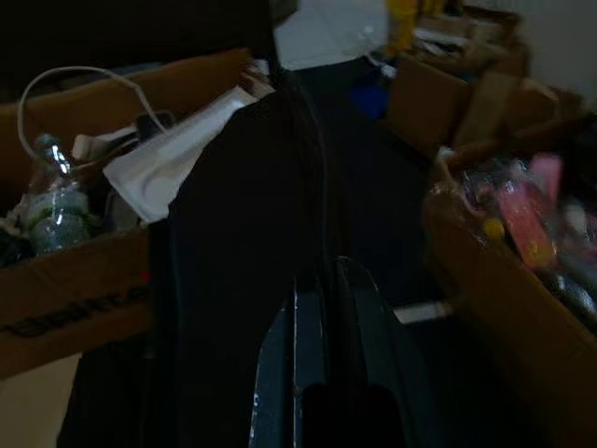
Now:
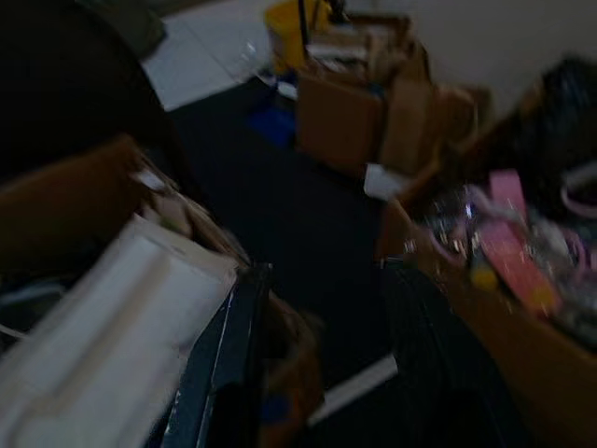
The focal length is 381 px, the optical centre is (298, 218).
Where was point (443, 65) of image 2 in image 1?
[542, 68]
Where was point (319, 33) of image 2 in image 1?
[429, 17]
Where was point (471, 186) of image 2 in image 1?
[515, 160]
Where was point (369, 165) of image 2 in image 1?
[442, 148]
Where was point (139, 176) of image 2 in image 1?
[246, 70]
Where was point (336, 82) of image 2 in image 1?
[431, 63]
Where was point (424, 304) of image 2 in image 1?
on the gripper
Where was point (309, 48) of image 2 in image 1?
[415, 30]
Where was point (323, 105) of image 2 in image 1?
[414, 83]
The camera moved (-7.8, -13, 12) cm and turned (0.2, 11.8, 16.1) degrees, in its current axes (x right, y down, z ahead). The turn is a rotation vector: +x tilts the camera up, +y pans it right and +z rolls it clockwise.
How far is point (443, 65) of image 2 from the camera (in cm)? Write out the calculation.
Match in image 1: (542, 68)
Lens distortion: small
Without the rotation = (542, 68) rotated by (-0.2, -11.8, -16.1) degrees = (399, 37)
Disparity in x = 399 - 443 = -44 px
Pixels from centre = 399 - 298 = 101 px
Depth = (focal length * move right - pixels from centre * move ahead) / disparity = (381 * (-7.8) - 101 * 12) / (-44) = (-2971.8 - 1212) / (-44) = -4183.8 / (-44) = 95.1 cm
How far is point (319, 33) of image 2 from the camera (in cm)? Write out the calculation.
Match in image 1: (429, 17)
Lens distortion: small
Without the rotation = (429, 17) rotated by (-0.2, -11.8, -16.1) degrees = (289, 8)
Disparity in x = 289 - 319 = -30 px
Pixels from centre = 289 - 298 = -9 px
Depth = (focal length * move right - pixels from centre * move ahead) / disparity = (381 * (-7.8) - (-9) * 12) / (-30) = (-2971.8 - (-108)) / (-30) = -2863.8 / (-30) = 95.5 cm
